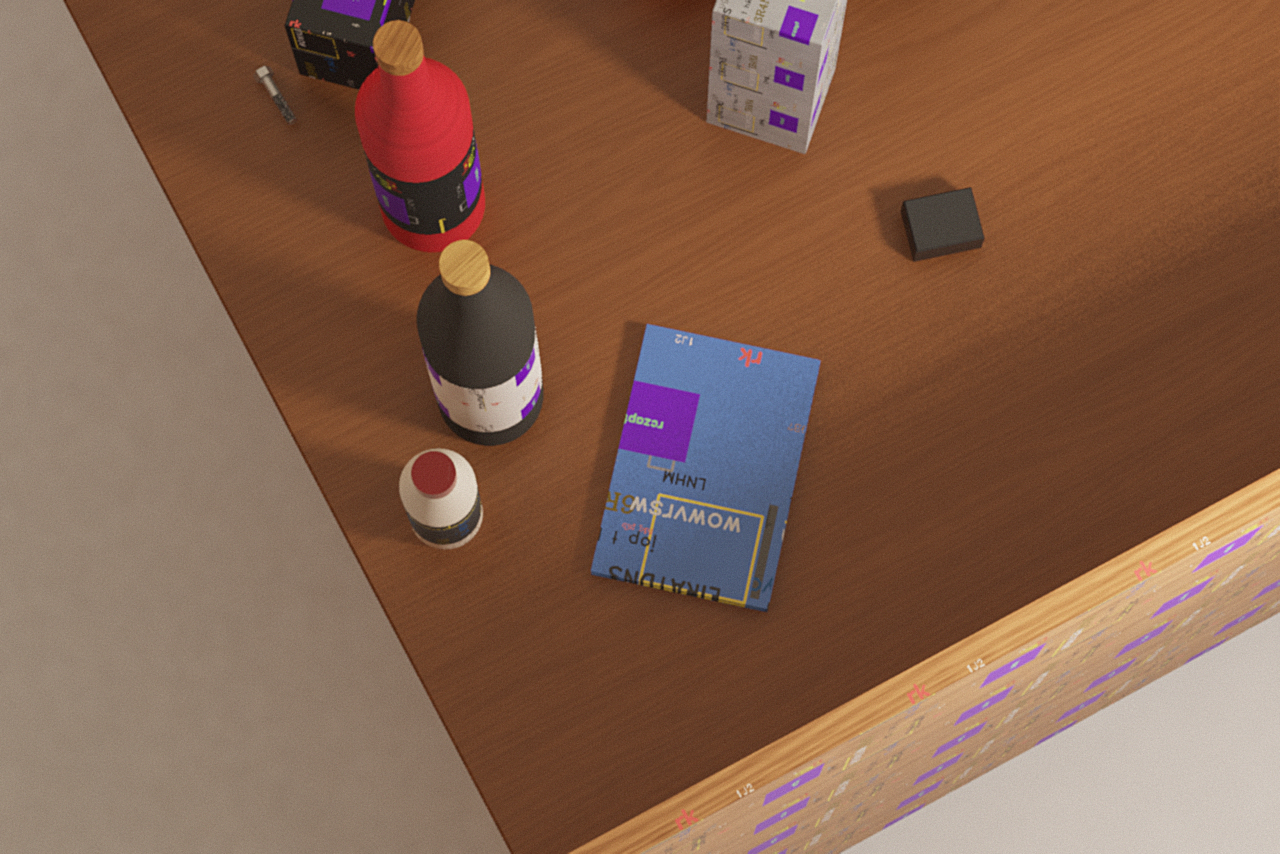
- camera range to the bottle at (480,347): 1.81 meters
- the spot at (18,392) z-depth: 2.68 meters
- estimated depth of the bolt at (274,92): 2.07 meters
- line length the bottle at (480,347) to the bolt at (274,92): 0.36 meters
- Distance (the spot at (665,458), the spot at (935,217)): 0.26 meters
